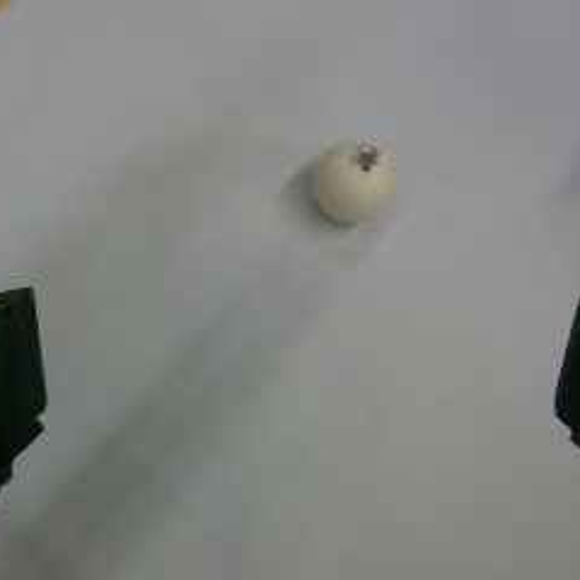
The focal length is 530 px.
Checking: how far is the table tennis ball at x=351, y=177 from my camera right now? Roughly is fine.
25 centimeters
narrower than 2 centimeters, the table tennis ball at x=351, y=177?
No
